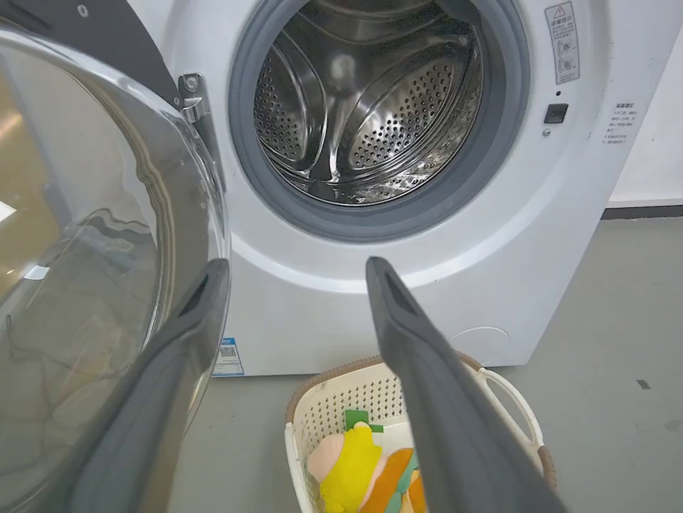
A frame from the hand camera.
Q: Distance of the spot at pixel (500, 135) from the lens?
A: 16.7 inches
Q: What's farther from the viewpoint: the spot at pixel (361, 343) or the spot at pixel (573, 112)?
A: the spot at pixel (361, 343)
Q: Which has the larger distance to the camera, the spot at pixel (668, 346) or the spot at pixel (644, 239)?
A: the spot at pixel (644, 239)
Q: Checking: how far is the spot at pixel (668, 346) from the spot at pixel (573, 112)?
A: 24.8 inches
